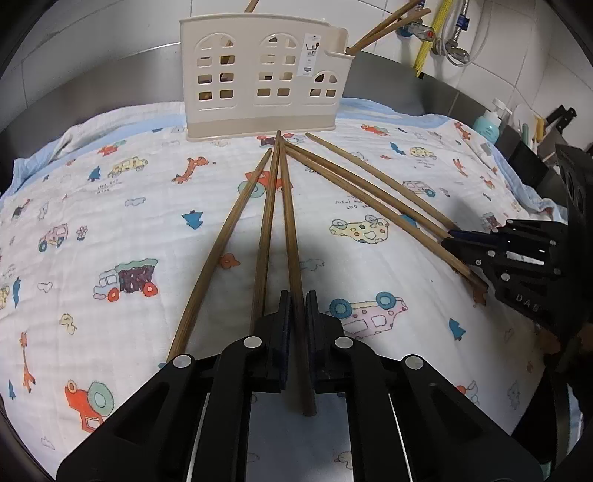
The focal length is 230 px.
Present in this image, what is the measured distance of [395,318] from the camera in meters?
0.130

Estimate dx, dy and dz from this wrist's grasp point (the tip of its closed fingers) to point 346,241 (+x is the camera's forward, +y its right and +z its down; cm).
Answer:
(3.1, 3.5, -3.3)

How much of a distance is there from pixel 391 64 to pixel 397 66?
0.054 feet

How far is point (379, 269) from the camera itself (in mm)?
150

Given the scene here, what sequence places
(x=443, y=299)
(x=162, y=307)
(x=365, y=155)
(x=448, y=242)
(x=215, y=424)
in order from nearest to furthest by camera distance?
(x=215, y=424) < (x=162, y=307) < (x=443, y=299) < (x=448, y=242) < (x=365, y=155)

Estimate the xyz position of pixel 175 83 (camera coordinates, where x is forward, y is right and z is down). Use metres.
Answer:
(0.235, -0.178, -0.225)

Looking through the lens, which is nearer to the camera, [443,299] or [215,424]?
[215,424]

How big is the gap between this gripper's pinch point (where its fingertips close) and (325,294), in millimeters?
17

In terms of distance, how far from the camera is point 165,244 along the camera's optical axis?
0.449ft

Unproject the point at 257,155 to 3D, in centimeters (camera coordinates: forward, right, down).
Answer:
(21.3, -4.1, -8.4)

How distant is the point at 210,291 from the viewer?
0.124 meters

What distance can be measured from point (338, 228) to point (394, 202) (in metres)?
0.067

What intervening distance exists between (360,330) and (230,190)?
0.140 m

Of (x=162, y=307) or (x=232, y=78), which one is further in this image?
(x=232, y=78)

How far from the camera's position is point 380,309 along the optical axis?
5.23 inches

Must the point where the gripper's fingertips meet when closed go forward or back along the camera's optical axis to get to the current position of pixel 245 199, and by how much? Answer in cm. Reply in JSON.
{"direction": "forward", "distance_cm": 4.0}

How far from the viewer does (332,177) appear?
20.1cm

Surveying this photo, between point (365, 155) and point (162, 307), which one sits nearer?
point (162, 307)

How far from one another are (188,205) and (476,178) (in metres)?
0.414

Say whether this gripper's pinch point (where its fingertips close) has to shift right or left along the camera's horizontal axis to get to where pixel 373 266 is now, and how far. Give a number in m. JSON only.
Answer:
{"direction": "right", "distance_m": 0.052}

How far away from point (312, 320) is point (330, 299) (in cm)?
4.0

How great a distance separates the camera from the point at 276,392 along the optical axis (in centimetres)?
6.7

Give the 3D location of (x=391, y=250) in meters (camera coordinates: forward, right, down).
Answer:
(0.162, 0.069, 0.008)

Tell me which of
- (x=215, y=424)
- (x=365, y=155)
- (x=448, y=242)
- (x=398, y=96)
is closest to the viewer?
(x=215, y=424)

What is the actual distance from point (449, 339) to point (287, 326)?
11.8cm

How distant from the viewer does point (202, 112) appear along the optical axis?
0.199 m

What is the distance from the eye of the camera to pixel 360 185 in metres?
0.202
